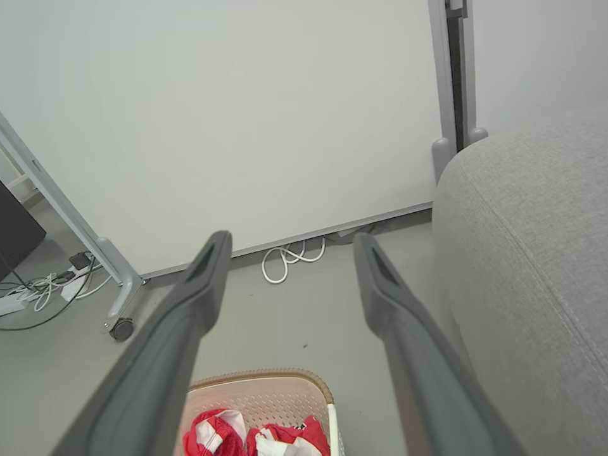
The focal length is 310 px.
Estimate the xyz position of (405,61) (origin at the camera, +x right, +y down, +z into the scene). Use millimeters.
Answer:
(197, -328, 603)

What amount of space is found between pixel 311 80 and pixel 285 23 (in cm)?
11.1

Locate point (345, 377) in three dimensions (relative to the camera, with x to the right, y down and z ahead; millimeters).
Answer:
(76, 278, 575)

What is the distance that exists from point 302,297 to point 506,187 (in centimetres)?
53.9

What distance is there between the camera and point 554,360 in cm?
21.6

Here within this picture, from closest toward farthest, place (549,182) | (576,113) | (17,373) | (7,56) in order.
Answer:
(549,182) < (576,113) < (7,56) < (17,373)

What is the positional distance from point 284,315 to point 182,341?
27.65 inches

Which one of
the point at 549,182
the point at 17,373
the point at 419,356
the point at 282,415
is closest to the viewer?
the point at 419,356

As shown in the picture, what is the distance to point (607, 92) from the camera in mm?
621

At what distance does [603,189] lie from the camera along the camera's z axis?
0.265m

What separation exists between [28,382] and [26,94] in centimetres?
78.9

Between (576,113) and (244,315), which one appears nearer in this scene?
(576,113)

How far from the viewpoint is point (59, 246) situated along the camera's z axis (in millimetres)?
1670

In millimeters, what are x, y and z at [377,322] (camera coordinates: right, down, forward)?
(19, 25, 82)

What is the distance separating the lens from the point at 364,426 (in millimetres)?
500

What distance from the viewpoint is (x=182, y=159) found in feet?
2.392

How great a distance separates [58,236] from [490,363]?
2236mm

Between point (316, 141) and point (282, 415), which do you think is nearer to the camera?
point (282, 415)

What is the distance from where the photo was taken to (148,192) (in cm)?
78.3

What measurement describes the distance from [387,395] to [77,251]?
1.641 meters

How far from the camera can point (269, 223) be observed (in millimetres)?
835

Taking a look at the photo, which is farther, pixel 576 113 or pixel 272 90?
pixel 272 90

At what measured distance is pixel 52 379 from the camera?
2.666 feet
